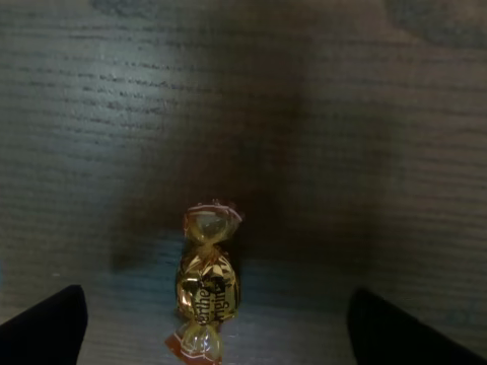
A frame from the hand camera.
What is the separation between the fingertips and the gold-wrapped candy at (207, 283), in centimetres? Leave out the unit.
0.5

